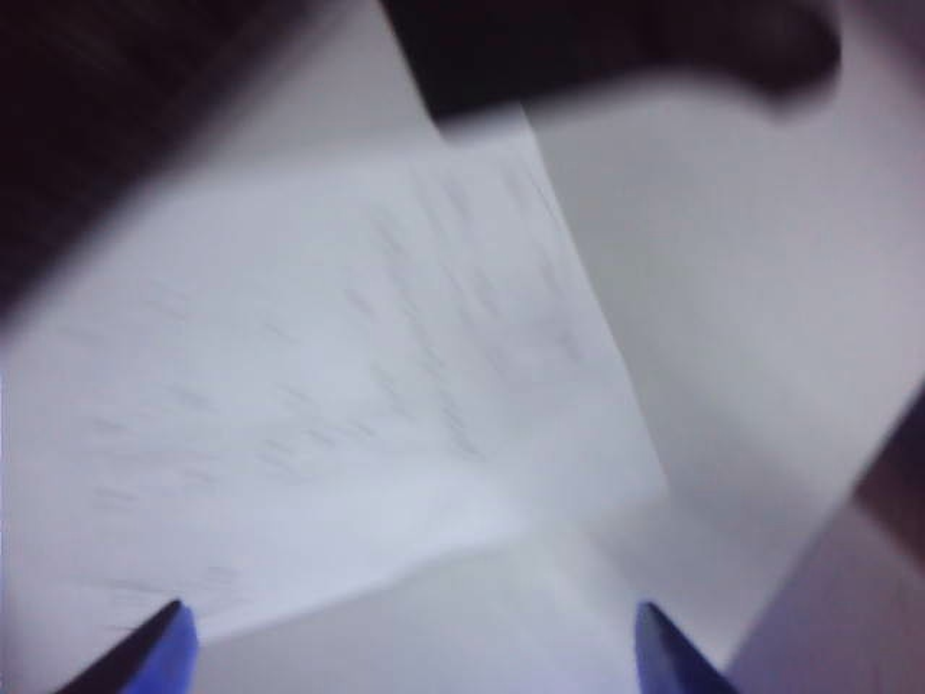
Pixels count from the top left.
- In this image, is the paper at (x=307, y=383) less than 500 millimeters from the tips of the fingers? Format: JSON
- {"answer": true}
